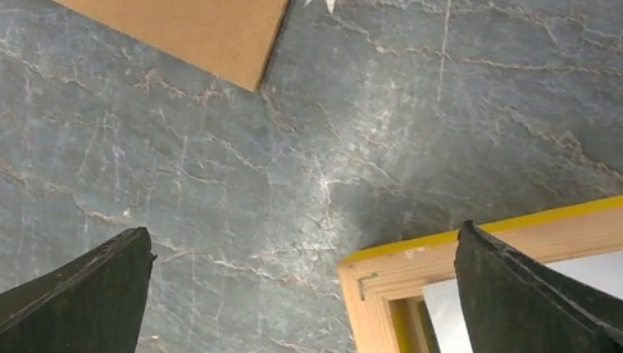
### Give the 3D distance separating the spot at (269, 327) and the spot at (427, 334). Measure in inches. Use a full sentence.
The estimated distance from the spot at (427, 334) to the spot at (269, 327) is 2.7 in.

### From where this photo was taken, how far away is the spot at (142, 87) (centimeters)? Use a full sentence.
The distance between the lens and the spot at (142, 87) is 23.6 cm.

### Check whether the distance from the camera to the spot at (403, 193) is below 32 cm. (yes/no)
Yes.

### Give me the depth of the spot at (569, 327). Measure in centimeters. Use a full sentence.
From the lens, the spot at (569, 327) is about 8.5 cm away.

